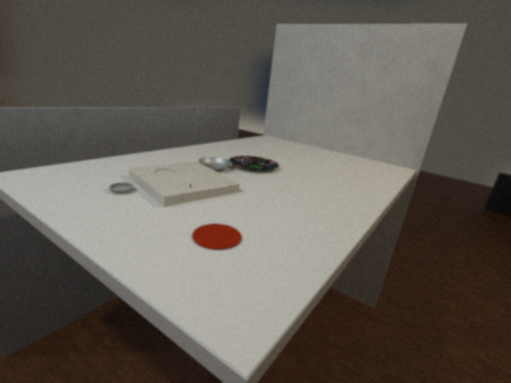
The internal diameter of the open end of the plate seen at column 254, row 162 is 6.2 inches.
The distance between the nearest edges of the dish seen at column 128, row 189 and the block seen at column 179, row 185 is 0.8 inches.
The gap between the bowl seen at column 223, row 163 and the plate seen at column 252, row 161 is 0.5 inches.
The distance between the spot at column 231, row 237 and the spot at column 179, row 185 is 8.8 inches.
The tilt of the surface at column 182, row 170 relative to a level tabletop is 0°.
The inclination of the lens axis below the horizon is 21°.
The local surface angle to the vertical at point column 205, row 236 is 90°.
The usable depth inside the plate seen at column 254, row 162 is 0.4 inches.
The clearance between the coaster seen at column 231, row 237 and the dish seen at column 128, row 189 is 8.5 inches.
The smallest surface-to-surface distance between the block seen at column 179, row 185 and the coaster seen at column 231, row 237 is 4.4 inches.
